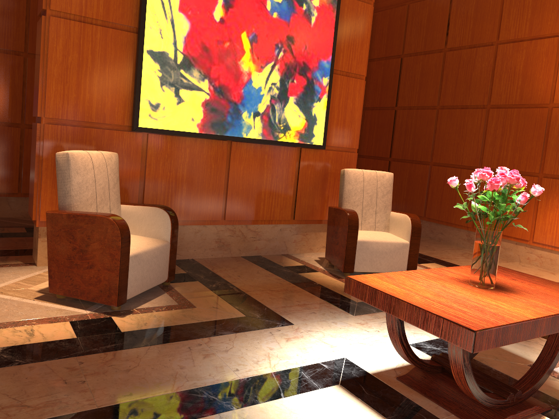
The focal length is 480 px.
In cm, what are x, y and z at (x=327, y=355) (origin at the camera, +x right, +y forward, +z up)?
(27, 268, -92)

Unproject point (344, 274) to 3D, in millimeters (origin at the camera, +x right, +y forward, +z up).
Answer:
(593, 4399, -764)

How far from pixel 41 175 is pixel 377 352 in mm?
2775

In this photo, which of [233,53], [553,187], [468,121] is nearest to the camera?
[233,53]

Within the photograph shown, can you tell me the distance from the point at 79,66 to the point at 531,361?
147 inches

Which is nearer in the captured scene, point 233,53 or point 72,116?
point 72,116

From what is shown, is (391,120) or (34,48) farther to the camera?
(391,120)

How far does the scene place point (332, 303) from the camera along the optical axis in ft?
11.8

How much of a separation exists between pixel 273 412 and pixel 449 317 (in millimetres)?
843

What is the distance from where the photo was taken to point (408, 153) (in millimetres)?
7308

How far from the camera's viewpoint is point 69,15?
3687 millimetres

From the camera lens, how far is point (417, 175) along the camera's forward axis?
715 centimetres

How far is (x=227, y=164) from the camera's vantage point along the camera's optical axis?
4.56m

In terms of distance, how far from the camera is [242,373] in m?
2.37

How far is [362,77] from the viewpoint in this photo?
5.30m

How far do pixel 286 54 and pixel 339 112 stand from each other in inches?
35.5

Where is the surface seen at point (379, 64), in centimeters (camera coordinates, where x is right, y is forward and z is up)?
(163, 787, 204)

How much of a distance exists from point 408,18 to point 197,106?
4543 millimetres

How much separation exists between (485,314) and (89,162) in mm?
2602

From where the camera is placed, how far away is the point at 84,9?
372 cm

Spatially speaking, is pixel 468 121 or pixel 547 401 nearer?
pixel 547 401

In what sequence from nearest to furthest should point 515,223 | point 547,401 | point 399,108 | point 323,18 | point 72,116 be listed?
point 547,401 → point 72,116 → point 323,18 → point 515,223 → point 399,108

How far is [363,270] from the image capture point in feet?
14.4
